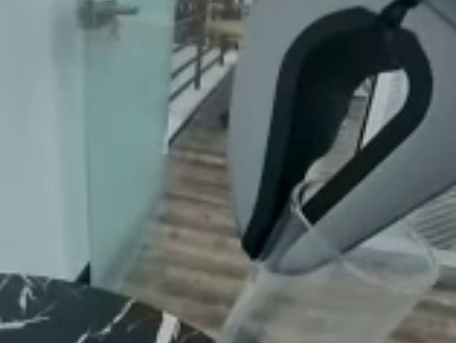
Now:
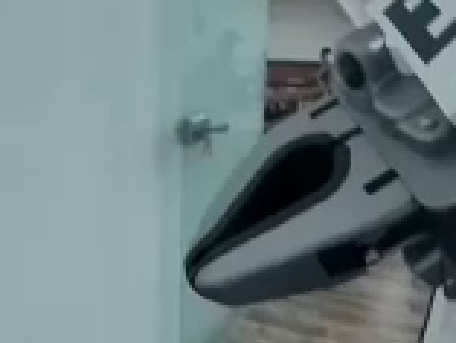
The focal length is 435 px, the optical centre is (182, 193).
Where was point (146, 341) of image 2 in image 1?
[51, 253]
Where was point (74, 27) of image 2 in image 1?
out of view
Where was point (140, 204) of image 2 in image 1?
[37, 98]
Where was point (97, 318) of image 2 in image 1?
out of view
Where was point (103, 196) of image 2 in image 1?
out of view
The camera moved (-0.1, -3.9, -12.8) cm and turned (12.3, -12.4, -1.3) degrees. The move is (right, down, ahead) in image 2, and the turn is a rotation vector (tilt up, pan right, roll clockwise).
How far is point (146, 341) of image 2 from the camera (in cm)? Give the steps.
In image 1: (51, 253)
Lens distortion: small
With the camera's turn undone = (51, 253) rotated by (-12.3, 12.4, 1.3) degrees = (143, 346)
Disparity in y = 346 − 341 = 5 px, too small to triangulate
Depth by eye ≈ 134.0 cm
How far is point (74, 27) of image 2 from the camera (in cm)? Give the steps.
In image 1: out of view, so can't triangulate
Depth by eye ≈ 92.2 cm
